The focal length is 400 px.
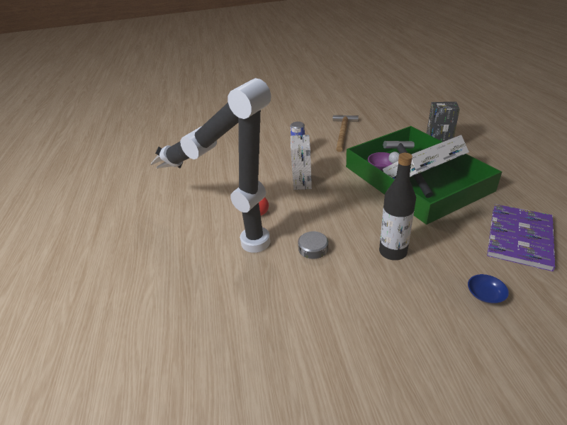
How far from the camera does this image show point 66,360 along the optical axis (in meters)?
0.910

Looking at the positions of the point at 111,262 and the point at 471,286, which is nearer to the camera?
the point at 471,286

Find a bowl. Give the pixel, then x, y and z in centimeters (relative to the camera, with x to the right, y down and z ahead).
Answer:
(380, 160), at (35.3, -19.0, 146.0)

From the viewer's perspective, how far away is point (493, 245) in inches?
42.33

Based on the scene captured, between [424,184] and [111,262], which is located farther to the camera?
[424,184]

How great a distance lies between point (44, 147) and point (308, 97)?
4.085 feet

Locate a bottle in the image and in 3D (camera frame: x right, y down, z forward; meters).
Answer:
(398, 212), at (0.283, 0.001, 0.982)

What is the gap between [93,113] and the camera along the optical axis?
2.046 meters

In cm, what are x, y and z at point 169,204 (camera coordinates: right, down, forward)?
(-39.0, -2.8, 136.5)

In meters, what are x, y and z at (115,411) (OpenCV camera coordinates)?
(-0.338, 0.401, 0.808)

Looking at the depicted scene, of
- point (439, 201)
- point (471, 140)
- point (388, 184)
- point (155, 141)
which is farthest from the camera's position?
point (155, 141)

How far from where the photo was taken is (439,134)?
57.74 inches

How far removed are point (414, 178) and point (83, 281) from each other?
3.552ft

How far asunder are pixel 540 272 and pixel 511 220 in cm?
18.7

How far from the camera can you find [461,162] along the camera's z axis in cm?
136.8

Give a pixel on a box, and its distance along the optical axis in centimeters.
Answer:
[300,161], 130.8 centimeters

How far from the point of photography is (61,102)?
86.90 inches

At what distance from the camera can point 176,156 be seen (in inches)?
44.09

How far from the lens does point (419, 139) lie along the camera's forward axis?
4.942ft

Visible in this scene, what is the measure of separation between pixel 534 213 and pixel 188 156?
39.29 inches
